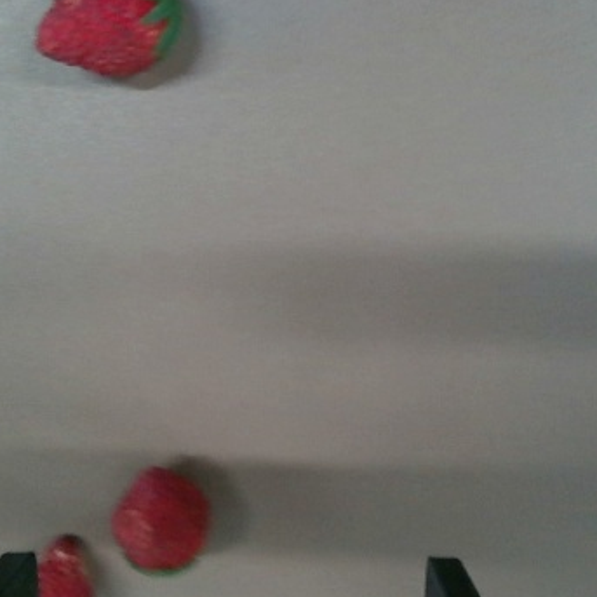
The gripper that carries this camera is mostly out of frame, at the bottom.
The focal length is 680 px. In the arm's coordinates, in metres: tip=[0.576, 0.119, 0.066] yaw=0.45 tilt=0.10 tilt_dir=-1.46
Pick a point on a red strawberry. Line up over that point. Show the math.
Red strawberry: pixel (114, 18)
Going straight down, the gripper lands at: (256, 457)
Gap right in the picture: about -0.034 m
Gap up in the picture: about 0.135 m
Picture right, in the arm's axes = (cos(yaw), sin(yaw)) = (cos(0.45), sin(0.45)) = (0.900, 0.435)
Picture up, in the arm's axes = (-sin(yaw), cos(yaw)) = (-0.435, 0.900)
Move = gap right * picture right + gap up * picture up = -0.034 * (0.900, 0.435) + 0.135 * (-0.435, 0.900) = (-0.089, 0.107) m
Goal = tip + move = (0.576, 0.119) + (-0.089, 0.107) = (0.487, 0.226) m
Distance to move = sqrt((-0.089)^2 + 0.107^2) = 0.139 m
Lined up before the move (within 0.02 m)? 0.139 >= 0.02, so no
